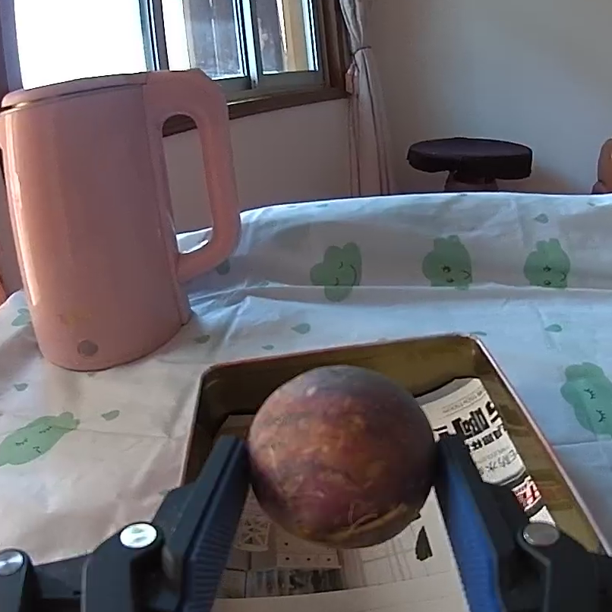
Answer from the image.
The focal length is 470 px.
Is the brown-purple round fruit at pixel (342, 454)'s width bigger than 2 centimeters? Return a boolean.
true
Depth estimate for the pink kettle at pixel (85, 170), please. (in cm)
26.9 centimeters
